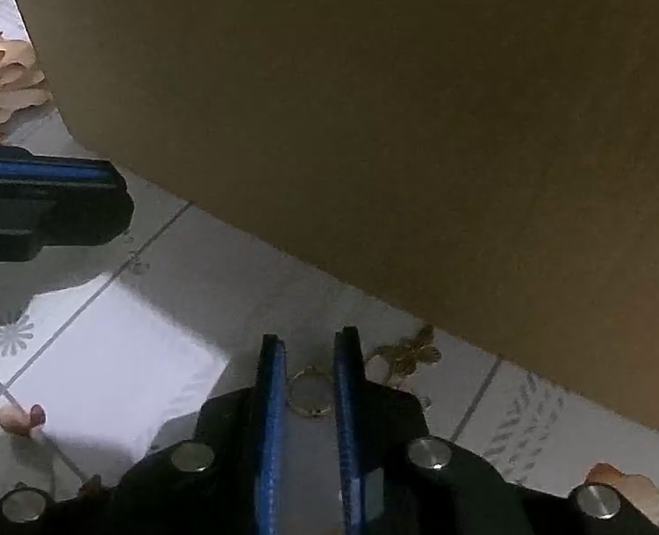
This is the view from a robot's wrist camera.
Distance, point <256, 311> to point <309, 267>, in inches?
Roughly 0.7 inches.

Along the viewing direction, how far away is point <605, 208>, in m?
About 0.075 metres.

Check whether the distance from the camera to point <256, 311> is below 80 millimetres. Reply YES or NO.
NO

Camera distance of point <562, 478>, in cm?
I'd estimate 11.5 centimetres.

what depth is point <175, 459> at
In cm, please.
8.0 centimetres from the camera.

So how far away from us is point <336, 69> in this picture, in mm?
I'd estimate 86 millimetres.

